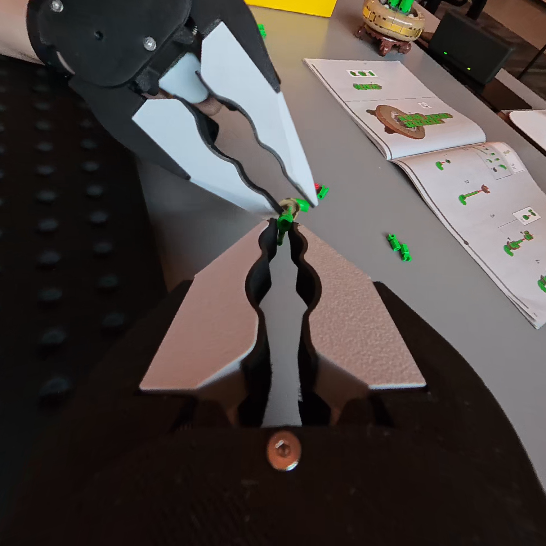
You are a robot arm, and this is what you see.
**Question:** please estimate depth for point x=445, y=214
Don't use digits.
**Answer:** two hundred sixty-one millimetres

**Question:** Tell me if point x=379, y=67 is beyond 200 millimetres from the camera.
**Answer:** yes

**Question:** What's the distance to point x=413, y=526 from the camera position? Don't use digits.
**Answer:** forty-four millimetres

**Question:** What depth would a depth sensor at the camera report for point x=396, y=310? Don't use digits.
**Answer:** eighty-three millimetres

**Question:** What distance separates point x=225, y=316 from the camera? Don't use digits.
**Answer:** eighty-four millimetres

